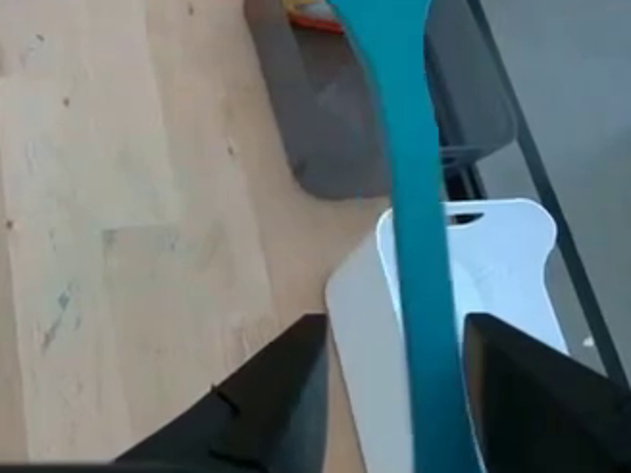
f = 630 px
In this image, the depth of the point at (522, 325) is roughly forty-one centimetres.
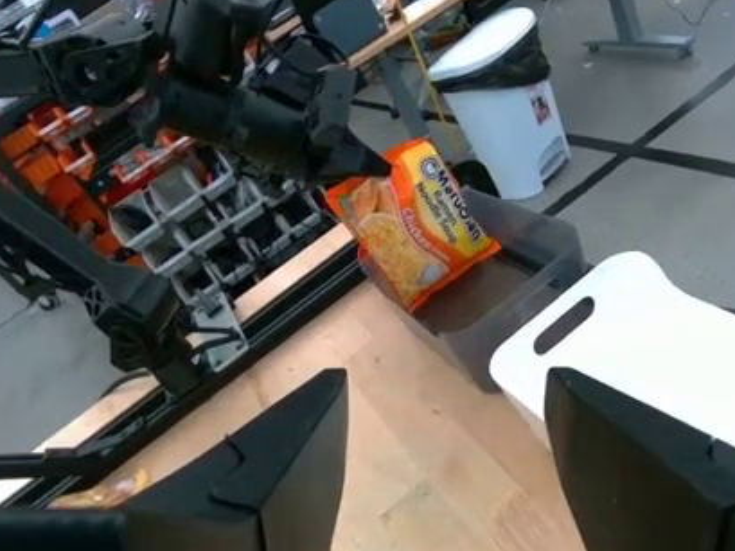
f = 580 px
In this image, the depth of the point at (128, 155) is roughly two hundred seventeen centimetres.
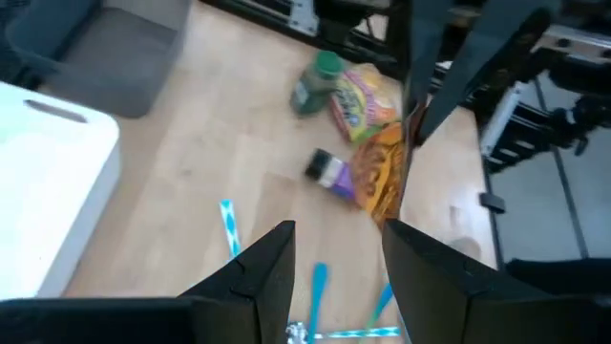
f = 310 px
In this image, the depth of the point at (352, 103) is roughly fifty-one centimetres.
